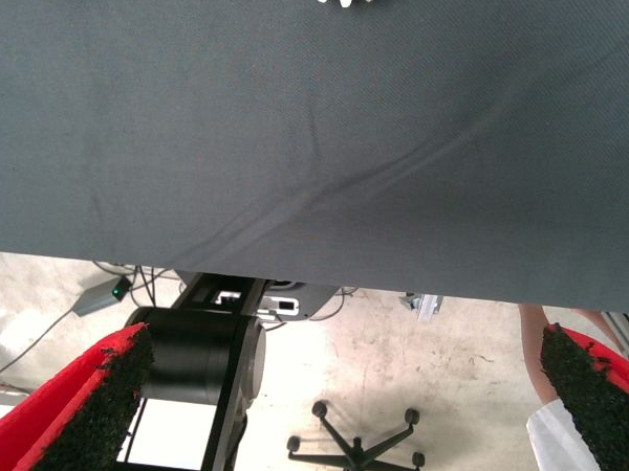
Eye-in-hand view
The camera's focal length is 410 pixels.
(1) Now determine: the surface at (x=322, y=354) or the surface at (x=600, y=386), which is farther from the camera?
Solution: the surface at (x=322, y=354)
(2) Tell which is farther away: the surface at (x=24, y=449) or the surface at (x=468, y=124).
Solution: the surface at (x=468, y=124)
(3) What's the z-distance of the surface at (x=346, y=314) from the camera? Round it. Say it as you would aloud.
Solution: one hundred fifty-four centimetres
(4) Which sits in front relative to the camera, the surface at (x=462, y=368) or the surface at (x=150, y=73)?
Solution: the surface at (x=150, y=73)
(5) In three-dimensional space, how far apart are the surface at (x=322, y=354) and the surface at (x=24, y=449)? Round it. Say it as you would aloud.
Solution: one hundred seventy centimetres
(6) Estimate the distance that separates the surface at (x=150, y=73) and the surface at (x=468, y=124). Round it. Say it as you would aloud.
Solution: fourteen centimetres
